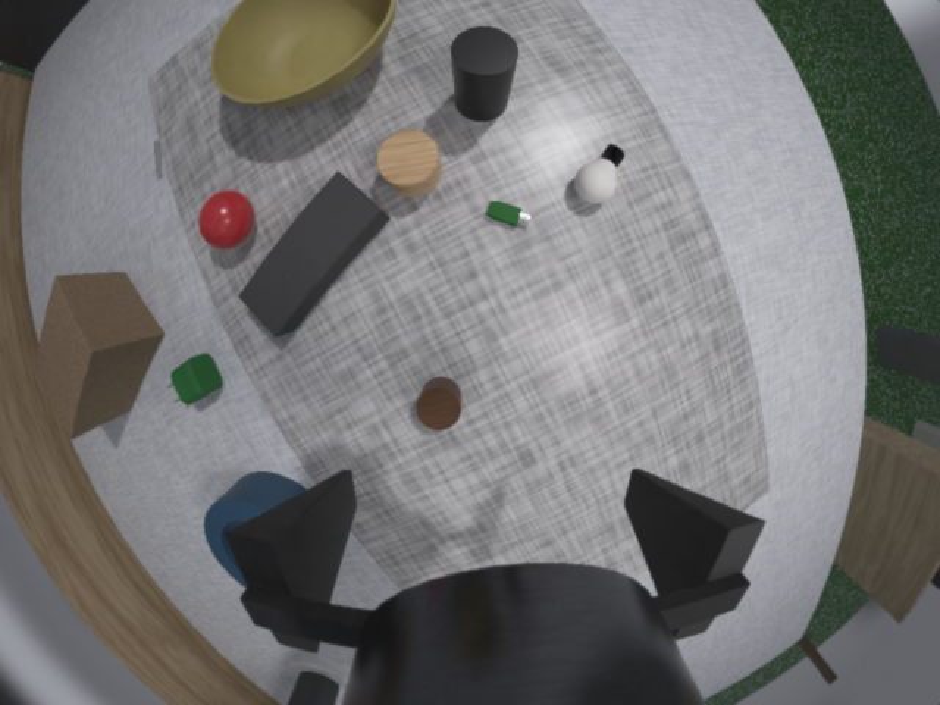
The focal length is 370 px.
> distance from camera to the cylinder at pixel <483, 72>?
The picture puts the cylinder at pixel <483, 72> at a depth of 0.151 metres.
> Does the plug at pixel <196, 379> lie on the left-hand or right-hand side of the gripper?
Relative to my fingers, the plug at pixel <196, 379> is on my left.
> Which gripper-frame move puts the fingers right at the plug at pixel <507, 213>?
For the jaws to reach the plug at pixel <507, 213>, they need to travel 0.015 metres to the right, 0.116 metres up and 0.122 metres forward.
> Does the ball lie on the left-hand or right-hand side of the gripper?
To center on the ball, the arm must translate left.
> Would the hand remain short of the cylinder at pixel <439, 404> following a 0.18 metres forward move along its axis?
No
> how far is the cylinder at pixel <483, 72> off the gripper line vertically in the hand cam
Viewed through the wrist-mounted camera, the cylinder at pixel <483, 72> is displaced vertically from the gripper's boresight by 0.187 metres up.
